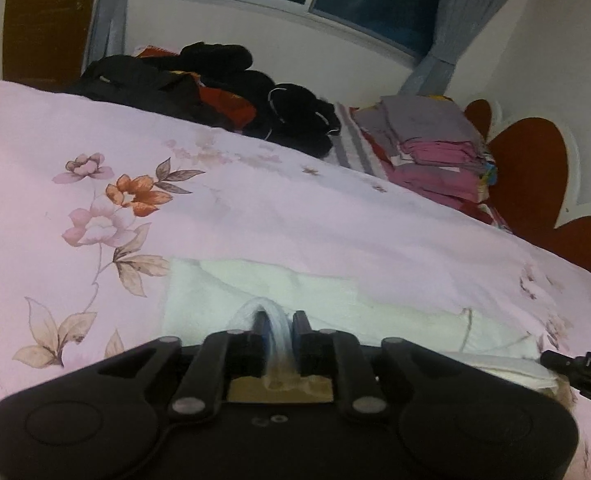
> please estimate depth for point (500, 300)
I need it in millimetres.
Around 339 millimetres
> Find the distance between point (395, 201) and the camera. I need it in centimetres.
Around 40.8 centimetres
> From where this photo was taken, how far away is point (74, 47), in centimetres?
Around 120.5 centimetres
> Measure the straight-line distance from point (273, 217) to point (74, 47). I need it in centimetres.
Around 198.3 centimetres
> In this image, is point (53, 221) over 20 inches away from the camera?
No
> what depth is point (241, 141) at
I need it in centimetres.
Around 37.3 centimetres
